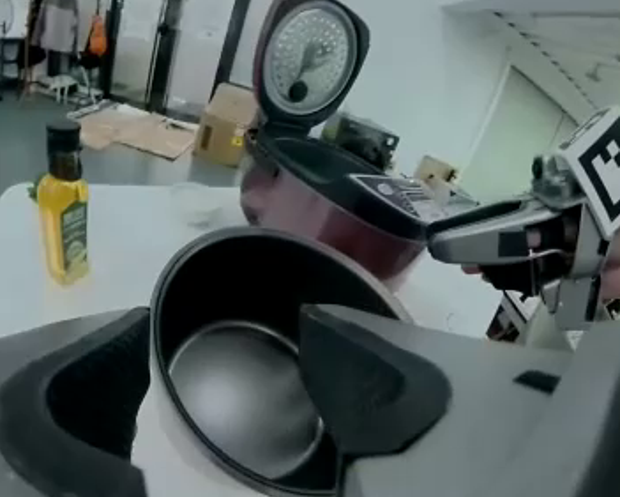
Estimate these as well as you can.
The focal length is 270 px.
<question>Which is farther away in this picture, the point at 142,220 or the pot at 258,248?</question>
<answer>the point at 142,220</answer>
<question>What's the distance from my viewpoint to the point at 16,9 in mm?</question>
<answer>~1013mm</answer>
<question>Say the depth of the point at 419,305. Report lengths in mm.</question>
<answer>~575mm</answer>
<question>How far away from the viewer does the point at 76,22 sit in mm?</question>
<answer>~1515mm</answer>
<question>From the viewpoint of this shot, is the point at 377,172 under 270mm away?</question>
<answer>no</answer>
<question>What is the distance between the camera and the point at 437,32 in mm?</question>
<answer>~2386mm</answer>
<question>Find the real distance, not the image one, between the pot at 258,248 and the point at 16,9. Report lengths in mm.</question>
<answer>~4306mm</answer>
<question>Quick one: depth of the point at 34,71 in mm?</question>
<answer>~1642mm</answer>
